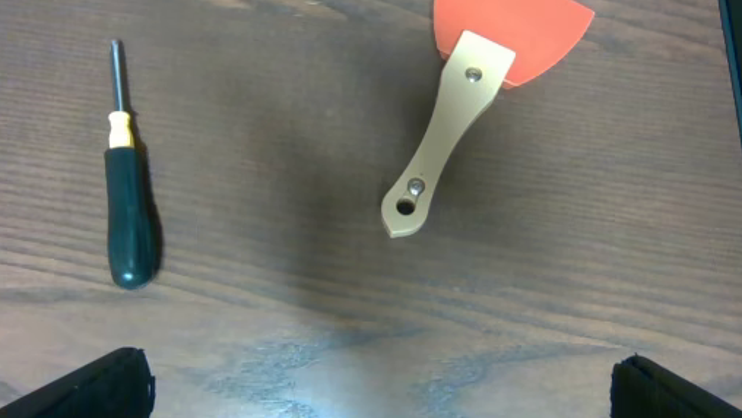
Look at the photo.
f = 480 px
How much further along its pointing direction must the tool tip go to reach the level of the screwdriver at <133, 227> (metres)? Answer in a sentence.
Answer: The axial distance from the jaws to the screwdriver at <133, 227> is 0.146 metres.
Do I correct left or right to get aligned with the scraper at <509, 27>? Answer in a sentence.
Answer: Aligning the TCP with the scraper at <509, 27> requires a shift to the right.
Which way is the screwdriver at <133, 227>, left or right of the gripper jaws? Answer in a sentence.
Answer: Relative to the gripper, the screwdriver at <133, 227> is on the left.
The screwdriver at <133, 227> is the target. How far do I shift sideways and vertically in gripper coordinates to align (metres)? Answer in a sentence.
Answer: The in-plane displacement from the gripper axis to the screwdriver at <133, 227> amounts to 0.131 metres left and 0.044 metres down.
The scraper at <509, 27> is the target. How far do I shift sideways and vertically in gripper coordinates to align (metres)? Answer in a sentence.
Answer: In the gripper's frame, pointing the fingers straight at the scraper at <509, 27> calls for a shift of 0.076 metres right and 0.046 metres up.
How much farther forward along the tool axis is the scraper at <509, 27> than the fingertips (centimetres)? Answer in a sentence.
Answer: Projected onto the approach axis, the distance from the fingertips to the scraper at <509, 27> comes to 23.5 centimetres.
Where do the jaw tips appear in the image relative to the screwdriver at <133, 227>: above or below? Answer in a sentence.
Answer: In the image, the jaw tips are below the screwdriver at <133, 227>.
